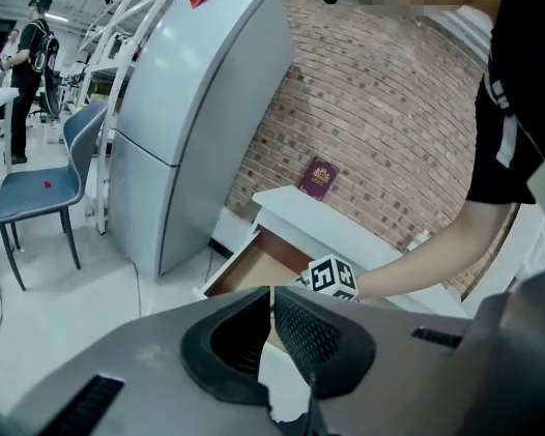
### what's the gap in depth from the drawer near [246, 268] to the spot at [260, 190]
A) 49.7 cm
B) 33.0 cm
A

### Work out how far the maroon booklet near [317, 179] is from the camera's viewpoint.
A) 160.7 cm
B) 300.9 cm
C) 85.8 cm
C

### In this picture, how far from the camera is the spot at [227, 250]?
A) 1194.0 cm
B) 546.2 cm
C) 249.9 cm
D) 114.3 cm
D

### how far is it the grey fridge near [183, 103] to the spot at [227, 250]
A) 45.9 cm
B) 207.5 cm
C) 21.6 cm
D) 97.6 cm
D

